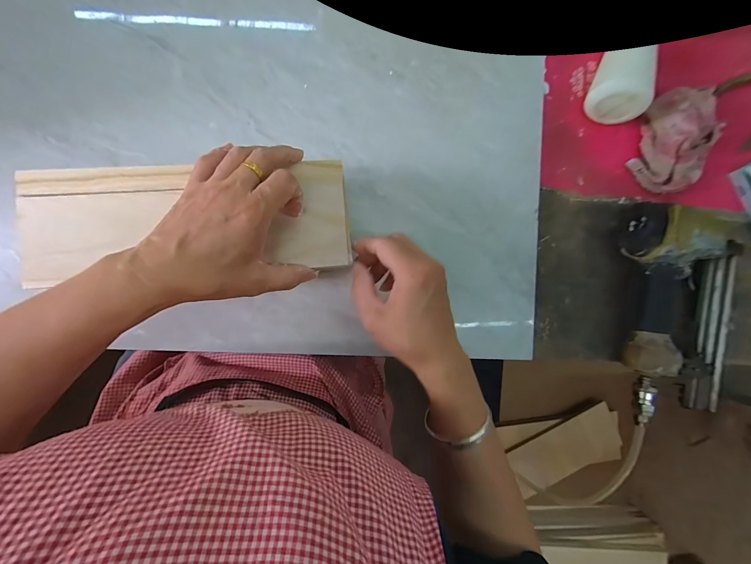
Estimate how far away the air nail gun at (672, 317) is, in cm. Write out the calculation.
Endpoints: (649, 204), (649, 422)
True size ~ 25.8 cm
Size in pixels = 422 - 204 = 218 px
Focal length ~ 320 px
Distance = focal length * true size / size in pixels = 320 * 25.8 / 218 = 37.9 cm
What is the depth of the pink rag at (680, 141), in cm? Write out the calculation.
Endpoints: (705, 87), (653, 193)
True size ~ 14.9 cm
Size in pixels = sqrt((705 - 653)**2 + (193 - 87)**2) = 118 px
Distance = focal length * true size / size in pixels = 320 * 14.9 / 118 = 40.4 cm
